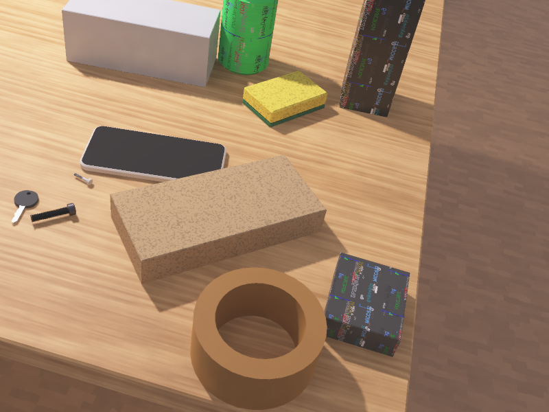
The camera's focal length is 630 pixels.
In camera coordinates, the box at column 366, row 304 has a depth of 573 mm.
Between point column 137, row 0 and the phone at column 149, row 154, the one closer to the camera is the phone at column 149, row 154.
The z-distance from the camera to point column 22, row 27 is 874 mm.
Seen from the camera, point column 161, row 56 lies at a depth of 809 mm.
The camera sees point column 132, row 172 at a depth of 684 mm.
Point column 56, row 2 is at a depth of 938 mm.
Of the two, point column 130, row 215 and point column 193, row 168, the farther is point column 193, row 168.
